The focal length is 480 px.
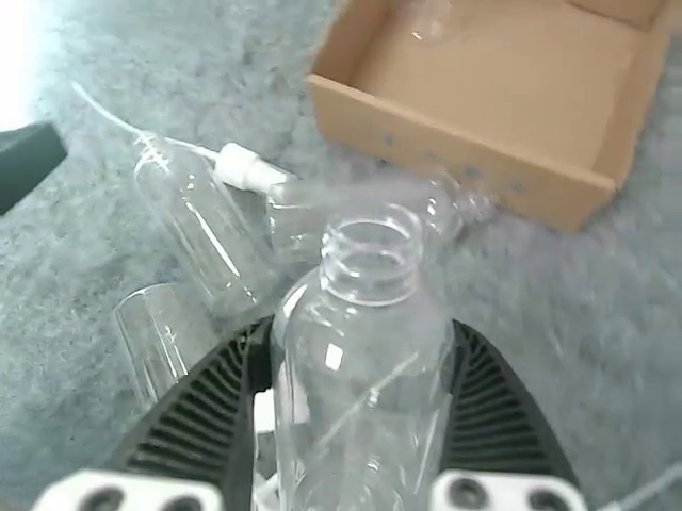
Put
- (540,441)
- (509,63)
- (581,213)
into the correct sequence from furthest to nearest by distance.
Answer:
(509,63), (581,213), (540,441)

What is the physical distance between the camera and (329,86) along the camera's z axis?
0.254m

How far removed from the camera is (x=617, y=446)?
9.42 inches

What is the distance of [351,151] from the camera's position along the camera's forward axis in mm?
304

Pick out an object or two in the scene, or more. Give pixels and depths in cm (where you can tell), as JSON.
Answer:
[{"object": "box", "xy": [458, 149], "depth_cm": 24.9}, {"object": "open-necked clear bottle", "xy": [363, 287]}]

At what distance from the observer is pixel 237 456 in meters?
0.089

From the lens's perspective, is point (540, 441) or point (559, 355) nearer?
point (540, 441)

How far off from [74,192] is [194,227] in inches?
3.35

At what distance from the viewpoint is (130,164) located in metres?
0.310

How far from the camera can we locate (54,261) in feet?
0.940

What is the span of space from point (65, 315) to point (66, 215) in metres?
0.066

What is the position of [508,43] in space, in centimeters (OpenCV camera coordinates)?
(10.5, -14.3, 32.3)

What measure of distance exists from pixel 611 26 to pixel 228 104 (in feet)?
0.848

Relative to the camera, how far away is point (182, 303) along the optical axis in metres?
0.272

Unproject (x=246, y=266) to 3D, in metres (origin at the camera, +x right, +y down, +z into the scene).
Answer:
(-0.061, 0.006, 0.280)

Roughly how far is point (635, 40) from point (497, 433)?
32.3 centimetres

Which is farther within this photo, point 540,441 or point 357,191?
point 357,191

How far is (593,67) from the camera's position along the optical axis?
0.310 metres
